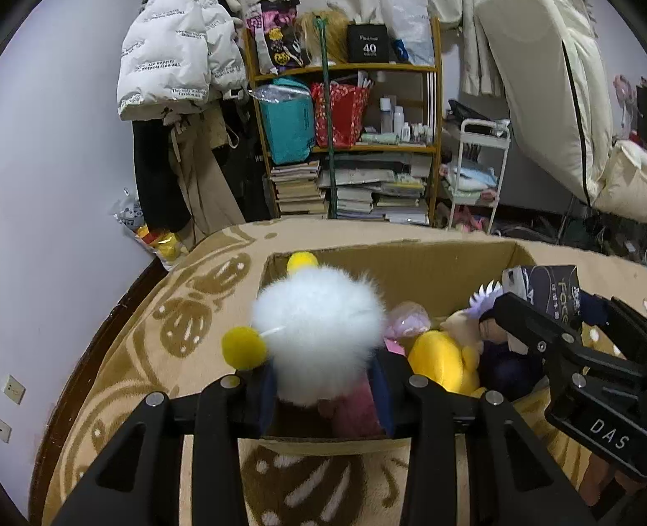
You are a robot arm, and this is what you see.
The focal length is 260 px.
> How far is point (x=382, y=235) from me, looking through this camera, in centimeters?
43.3
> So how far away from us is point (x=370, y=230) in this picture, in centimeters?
45.0
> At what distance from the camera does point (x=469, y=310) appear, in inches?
8.0
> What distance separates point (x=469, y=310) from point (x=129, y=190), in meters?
1.196
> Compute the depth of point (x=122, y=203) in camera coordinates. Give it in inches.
31.2
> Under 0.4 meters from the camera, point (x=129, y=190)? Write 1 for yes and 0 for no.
0
